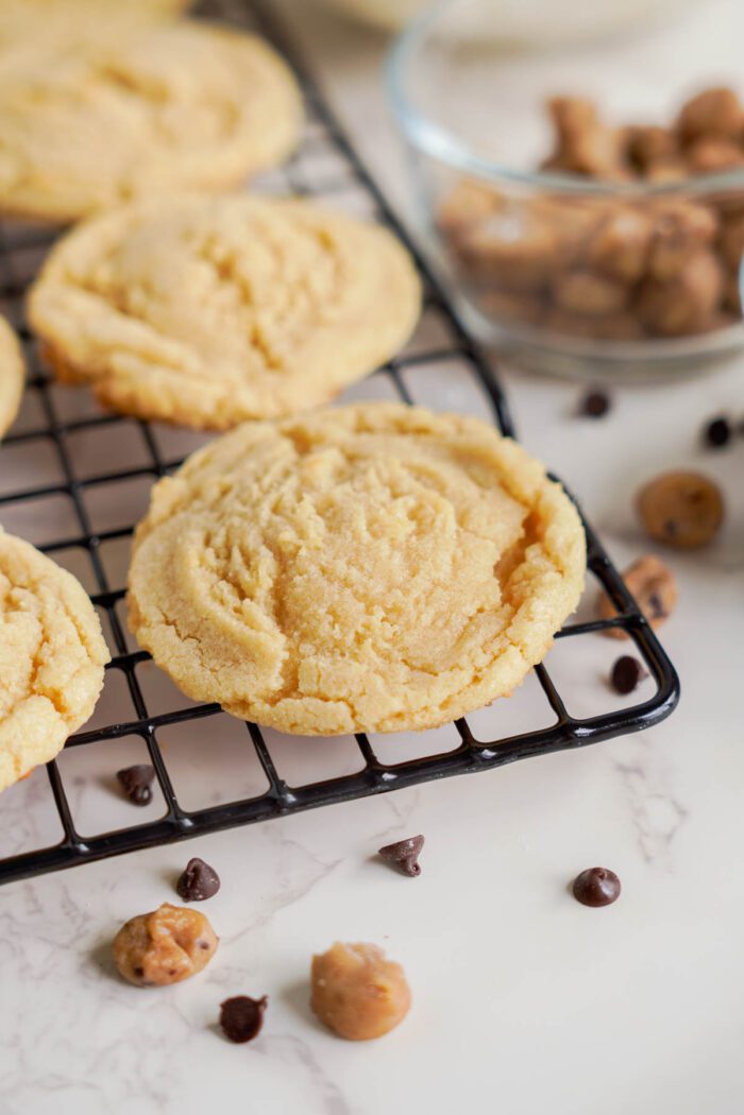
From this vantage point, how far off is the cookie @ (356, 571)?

Around 0.330 metres.

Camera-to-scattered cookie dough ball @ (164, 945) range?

Around 0.304 metres.

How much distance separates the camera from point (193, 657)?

Around 0.325 metres.

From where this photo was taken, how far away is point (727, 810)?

Around 0.331 metres.

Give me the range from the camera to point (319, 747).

Around 0.339 metres.

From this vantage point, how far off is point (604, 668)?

Around 0.354 metres.

